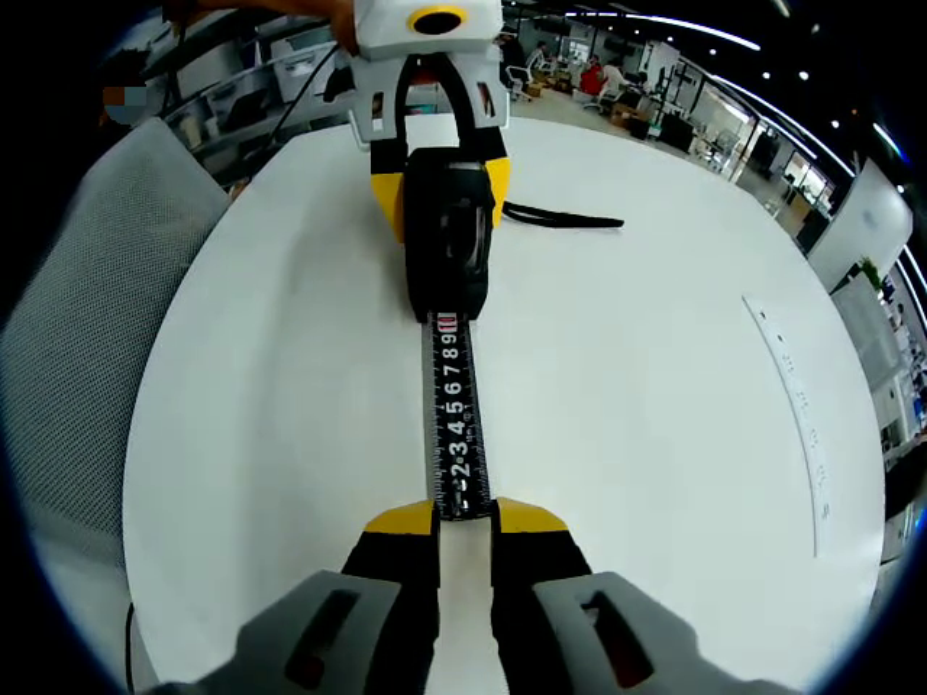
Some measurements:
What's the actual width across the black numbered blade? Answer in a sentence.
It's about 0.9 inches across.
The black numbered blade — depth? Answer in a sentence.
I'd say 5.1 inches.
